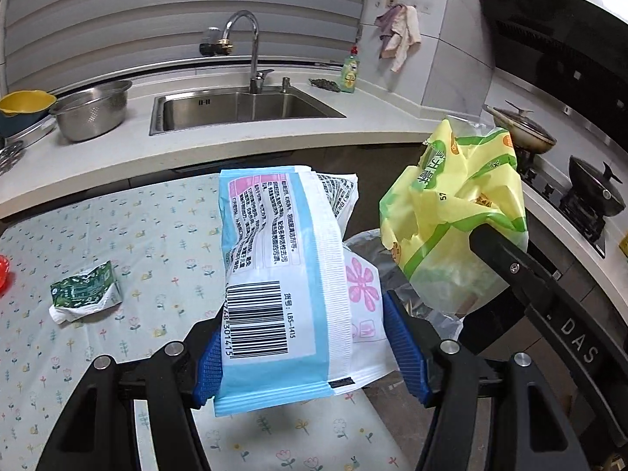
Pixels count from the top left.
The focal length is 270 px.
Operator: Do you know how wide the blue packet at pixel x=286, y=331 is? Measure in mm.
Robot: That'd be about 45 mm.
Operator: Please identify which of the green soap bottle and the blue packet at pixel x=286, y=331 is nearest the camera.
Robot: The blue packet.
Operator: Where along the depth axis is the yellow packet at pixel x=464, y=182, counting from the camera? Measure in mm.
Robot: Around 155 mm.
